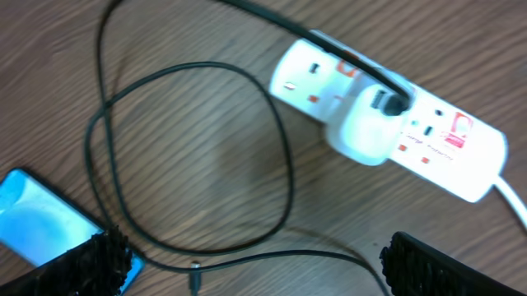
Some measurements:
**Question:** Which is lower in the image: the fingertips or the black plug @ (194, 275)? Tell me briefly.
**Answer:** The black plug @ (194, 275) is lower in the image.

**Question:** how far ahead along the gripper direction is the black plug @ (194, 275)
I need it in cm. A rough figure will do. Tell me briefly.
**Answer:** 11 cm or so.

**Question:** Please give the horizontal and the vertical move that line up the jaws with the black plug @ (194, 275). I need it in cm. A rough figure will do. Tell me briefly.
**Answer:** Approximately 7 cm to the left and 15 cm down.

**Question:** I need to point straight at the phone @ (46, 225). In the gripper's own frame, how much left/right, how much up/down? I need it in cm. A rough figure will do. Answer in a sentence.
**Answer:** The in-plane displacement from the gripper axis to the phone @ (46, 225) amounts to 21 cm to the left and 10 cm down.

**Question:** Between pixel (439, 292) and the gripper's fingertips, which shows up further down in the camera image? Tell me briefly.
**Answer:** In the camera image, pixel (439, 292) appears further down.

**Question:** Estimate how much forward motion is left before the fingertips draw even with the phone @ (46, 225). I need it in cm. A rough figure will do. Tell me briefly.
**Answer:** Estimated 13 cm.

